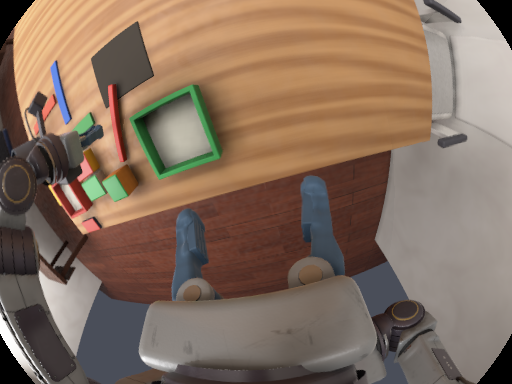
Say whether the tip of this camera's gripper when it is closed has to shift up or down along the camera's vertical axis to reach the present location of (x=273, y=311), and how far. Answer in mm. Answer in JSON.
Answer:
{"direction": "down", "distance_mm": 22}

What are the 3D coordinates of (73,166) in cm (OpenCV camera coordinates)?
(-24.1, -3.4, 14.1)

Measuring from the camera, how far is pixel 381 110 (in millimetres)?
270

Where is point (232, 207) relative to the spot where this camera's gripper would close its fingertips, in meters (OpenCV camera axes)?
(-0.171, 0.107, 1.189)

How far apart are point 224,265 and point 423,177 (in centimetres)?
192.5

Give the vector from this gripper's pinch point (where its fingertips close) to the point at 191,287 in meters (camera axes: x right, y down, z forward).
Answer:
(-0.024, 0.033, -0.056)

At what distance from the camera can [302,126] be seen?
0.954 ft

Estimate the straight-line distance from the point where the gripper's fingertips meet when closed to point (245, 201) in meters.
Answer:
1.17

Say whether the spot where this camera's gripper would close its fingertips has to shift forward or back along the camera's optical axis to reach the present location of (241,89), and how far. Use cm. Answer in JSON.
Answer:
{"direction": "forward", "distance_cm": 12.9}

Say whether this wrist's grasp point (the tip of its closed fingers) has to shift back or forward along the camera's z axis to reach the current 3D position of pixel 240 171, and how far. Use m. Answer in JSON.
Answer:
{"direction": "forward", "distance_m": 0.210}

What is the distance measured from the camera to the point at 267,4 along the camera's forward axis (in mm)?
168

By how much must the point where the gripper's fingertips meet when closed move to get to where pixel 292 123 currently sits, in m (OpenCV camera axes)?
(0.068, -0.128, 0.165)

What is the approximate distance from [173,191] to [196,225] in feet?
0.90

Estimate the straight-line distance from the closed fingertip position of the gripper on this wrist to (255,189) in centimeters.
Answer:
111.6

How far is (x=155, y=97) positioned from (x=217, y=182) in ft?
0.67

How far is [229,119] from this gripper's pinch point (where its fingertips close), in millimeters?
208

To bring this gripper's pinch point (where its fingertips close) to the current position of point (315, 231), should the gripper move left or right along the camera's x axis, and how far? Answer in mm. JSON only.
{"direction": "right", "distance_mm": 33}

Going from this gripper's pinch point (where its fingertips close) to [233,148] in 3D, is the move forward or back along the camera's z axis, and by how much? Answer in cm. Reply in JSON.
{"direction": "forward", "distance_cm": 18.4}

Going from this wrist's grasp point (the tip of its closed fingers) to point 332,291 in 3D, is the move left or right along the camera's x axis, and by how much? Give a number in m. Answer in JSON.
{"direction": "right", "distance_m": 0.025}

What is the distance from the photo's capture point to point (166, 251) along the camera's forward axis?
1.58 metres
